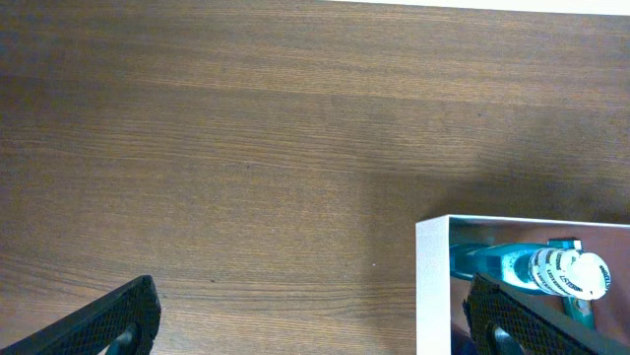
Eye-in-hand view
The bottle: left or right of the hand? Right.
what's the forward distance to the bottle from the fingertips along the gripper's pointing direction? 9.0 cm.
